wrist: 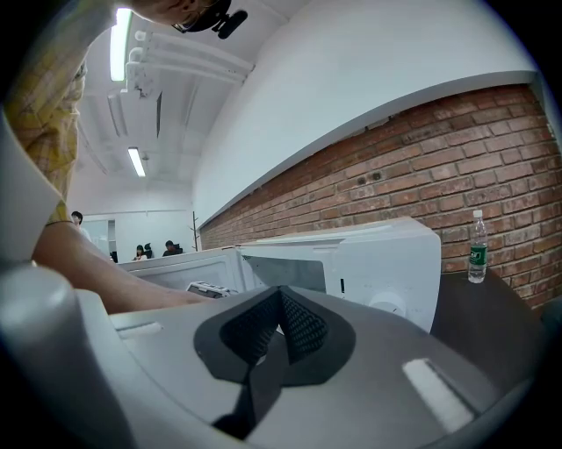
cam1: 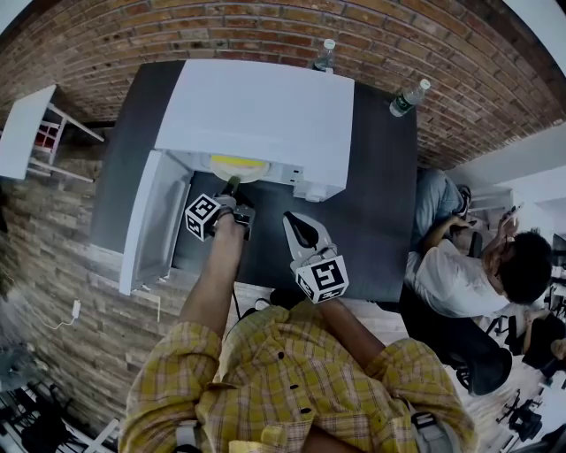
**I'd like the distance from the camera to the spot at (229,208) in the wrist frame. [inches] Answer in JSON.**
{"answer_in": 67.5}

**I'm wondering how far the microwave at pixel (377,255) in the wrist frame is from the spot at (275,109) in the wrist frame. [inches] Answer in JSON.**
{"answer_in": 40.5}

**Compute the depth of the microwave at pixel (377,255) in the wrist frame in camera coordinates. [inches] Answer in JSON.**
{"answer_in": 4.0}

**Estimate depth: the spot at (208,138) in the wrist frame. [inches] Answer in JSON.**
{"answer_in": 82.4}

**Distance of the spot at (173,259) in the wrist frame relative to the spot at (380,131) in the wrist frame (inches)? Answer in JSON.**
{"answer_in": 35.5}

